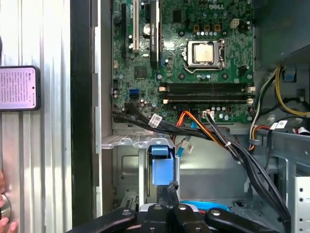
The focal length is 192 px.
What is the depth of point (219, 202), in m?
0.35
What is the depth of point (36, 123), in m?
0.35
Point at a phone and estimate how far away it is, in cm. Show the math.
Position in the image: (17, 88)
Edge pixels: (20, 66), (20, 110)
Span in the image = 110 - 66 = 44 px
Real span ~ 7.9 cm
Depth = focal length * real span / span in the image = 192 * 7.9 / 44 = 34.5 cm
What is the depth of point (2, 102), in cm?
34.0
